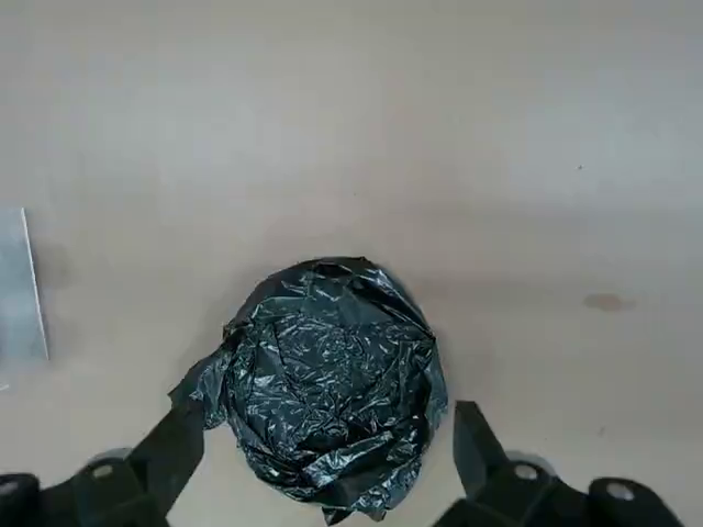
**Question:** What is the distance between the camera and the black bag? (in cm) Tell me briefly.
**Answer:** It's 61.8 cm away.

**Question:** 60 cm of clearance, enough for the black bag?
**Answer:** yes

